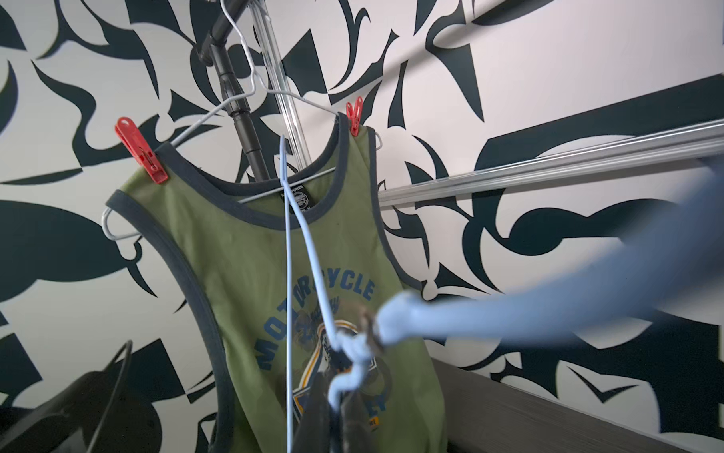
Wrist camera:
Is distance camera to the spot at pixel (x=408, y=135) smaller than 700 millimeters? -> yes
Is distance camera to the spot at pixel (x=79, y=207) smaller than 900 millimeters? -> yes
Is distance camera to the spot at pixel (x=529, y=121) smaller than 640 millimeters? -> yes
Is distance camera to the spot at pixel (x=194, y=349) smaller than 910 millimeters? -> yes
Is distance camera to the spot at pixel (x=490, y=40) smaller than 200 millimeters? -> no
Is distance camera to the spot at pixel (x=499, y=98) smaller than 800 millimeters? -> yes
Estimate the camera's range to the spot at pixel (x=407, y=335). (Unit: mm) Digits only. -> 88
